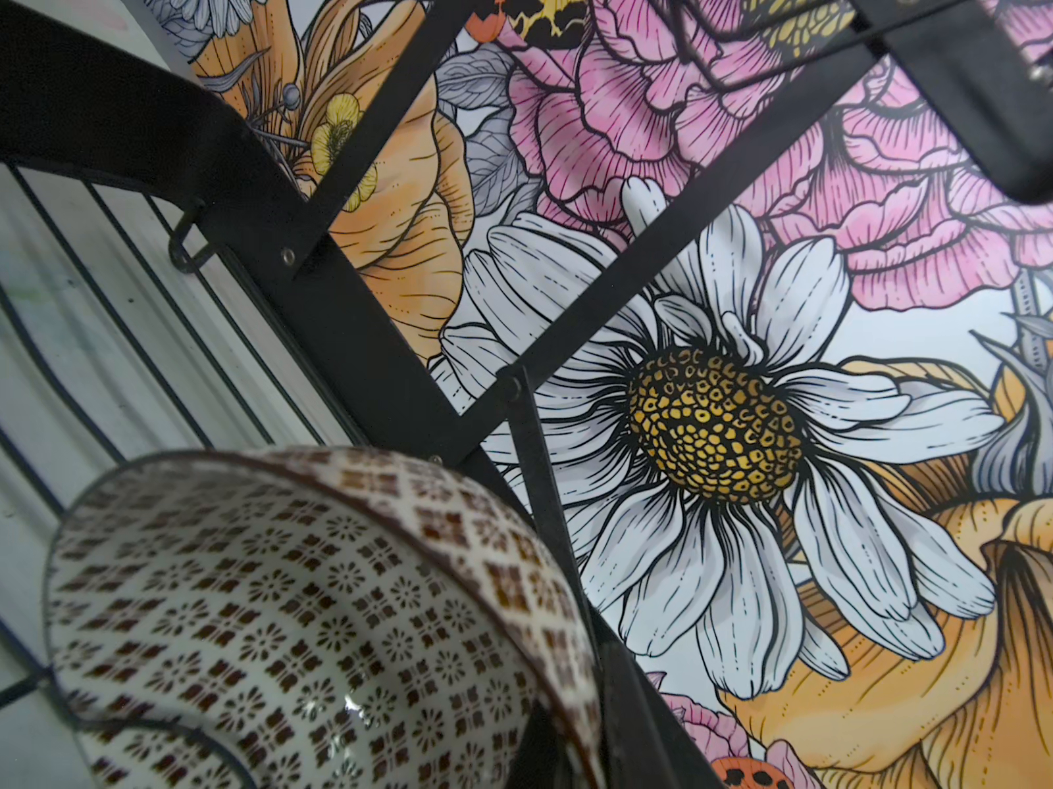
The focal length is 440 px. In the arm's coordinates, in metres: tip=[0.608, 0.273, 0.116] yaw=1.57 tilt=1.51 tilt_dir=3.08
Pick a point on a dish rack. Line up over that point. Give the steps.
Dish rack: at (79, 113)
Where the gripper would land: (383, 784)
Offset right in the image ≈ -0.184 m
Offset up in the image ≈ 0.124 m
Image right, in the arm's axes = (cos(yaw), sin(yaw)) = (cos(1.57), sin(1.57)) = (0.001, 1.000)
Image up, in the arm's axes = (-sin(yaw), cos(yaw)) = (-1.000, 0.001)
Move = offset right × image right + offset up × image up = -0.184 × (0.001, 1.000) + 0.124 × (-1.000, 0.001) = (-0.124, -0.184) m
Goal = tip + move = (0.608, 0.273) + (-0.124, -0.184) = (0.484, 0.089) m
Length of the move = √((-0.124)² + (-0.184)²) = 0.222 m
Lined up already (within 0.02 m)? 0.222 ≥ 0.02, so no
